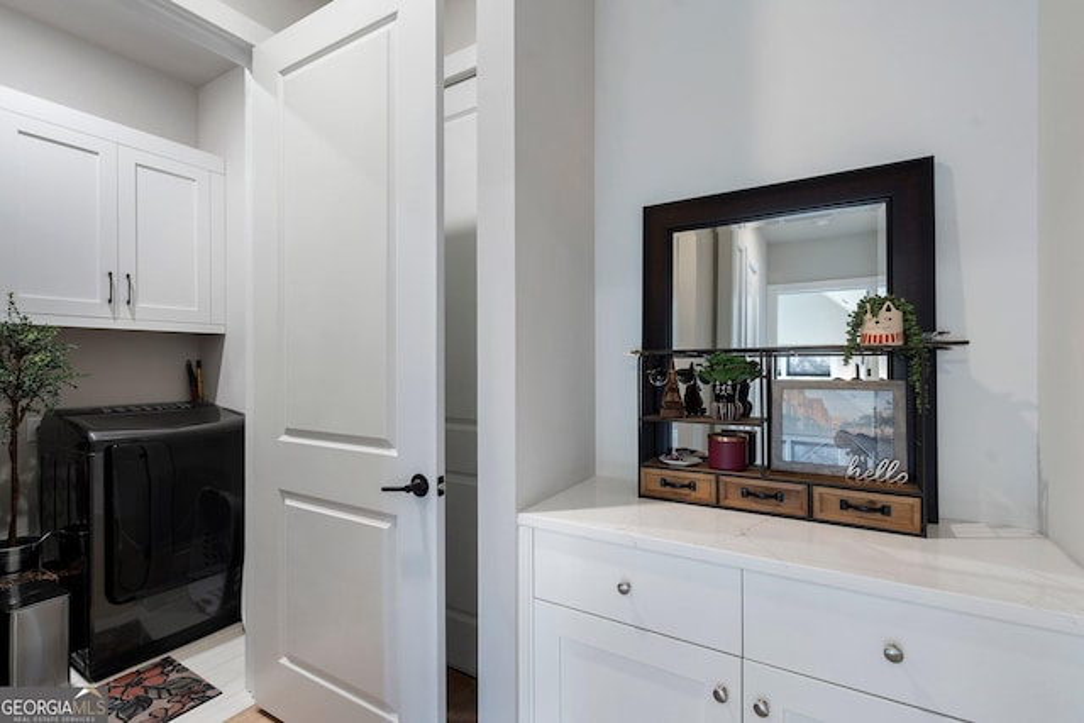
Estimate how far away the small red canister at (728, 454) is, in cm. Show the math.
Opposite edges: (707, 452), (749, 452)
True span ≈ 10.7 cm
Apparent span = 749 - 707 = 42 px
Focal length ≈ 540 px
Depth = focal length × true span / apparent span = 540 × 10.7 / 42 = 137.6 cm
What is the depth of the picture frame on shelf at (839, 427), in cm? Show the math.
Opposite edges: (771, 427), (907, 427)
True span ≈ 33.0 cm
Apparent span = 907 - 771 = 136 px
Depth = focal length × true span / apparent span = 540 × 33.0 / 136 = 131.0 cm
